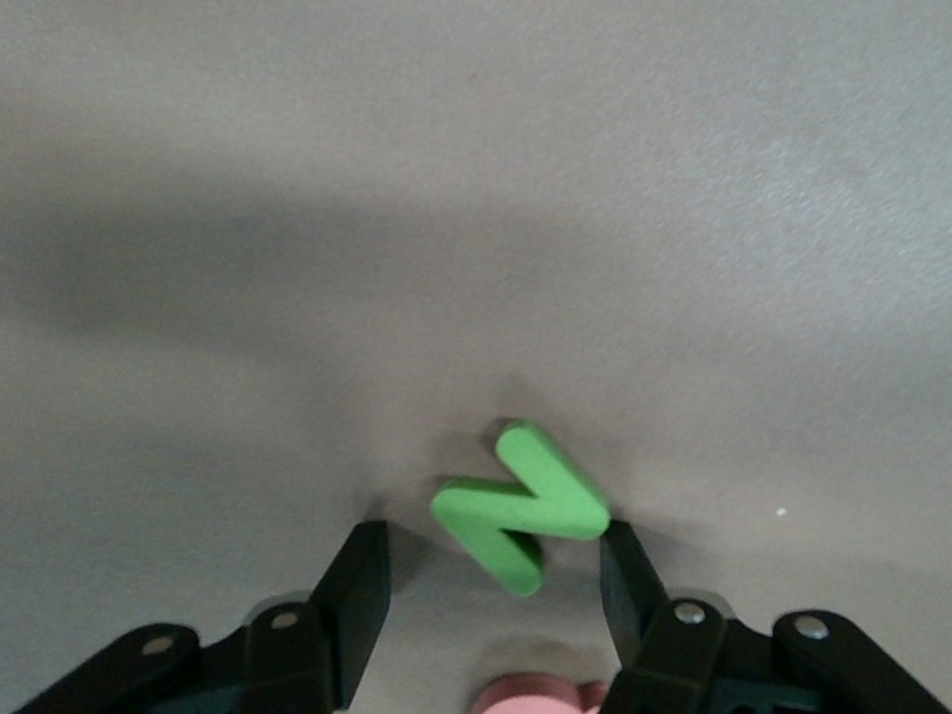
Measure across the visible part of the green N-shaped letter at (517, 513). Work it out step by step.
Physical size ≈ 3.2 cm
Opposite edges: (471, 557), (571, 463)
Size in the image = √((571 − 471)² + (557 − 463)²) = 137 px
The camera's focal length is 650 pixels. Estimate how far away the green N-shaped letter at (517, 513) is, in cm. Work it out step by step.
Depth = focal length × physical size ÷ size in the image = 650 × 3.2 ÷ 137 = 15.2 cm
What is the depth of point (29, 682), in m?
0.163
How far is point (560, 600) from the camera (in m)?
0.156
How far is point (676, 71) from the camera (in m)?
0.139
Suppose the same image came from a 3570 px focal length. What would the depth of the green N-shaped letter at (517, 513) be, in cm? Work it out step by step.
Depth = focal length × physical size ÷ size in the image = 3570 × 3.2 ÷ 137 = 83.4 cm
